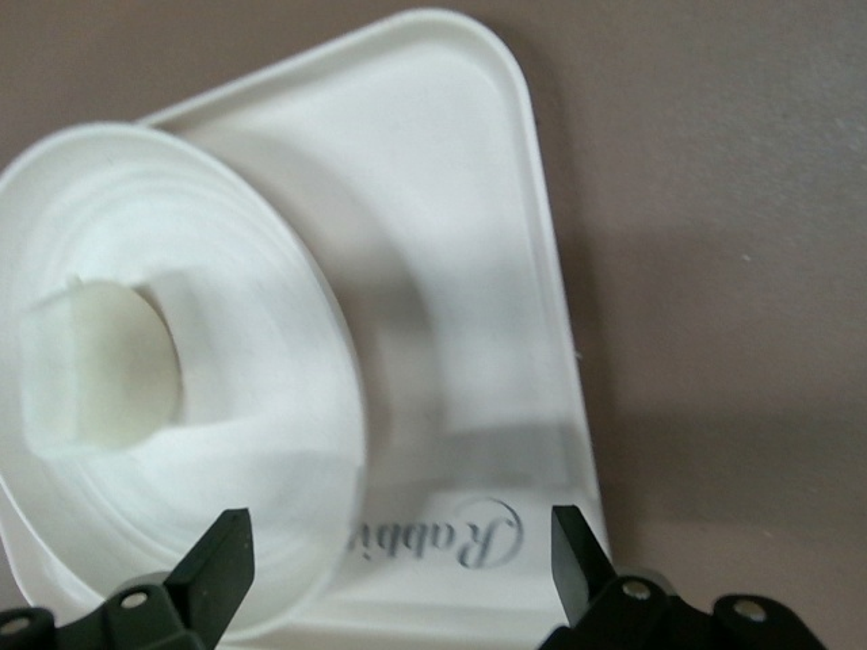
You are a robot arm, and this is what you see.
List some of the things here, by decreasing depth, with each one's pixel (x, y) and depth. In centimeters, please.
1. white round plate: [270, 423]; 20.8 cm
2. white cylindrical object: [99, 367]; 19.7 cm
3. white plastic tray: [401, 149]; 17.2 cm

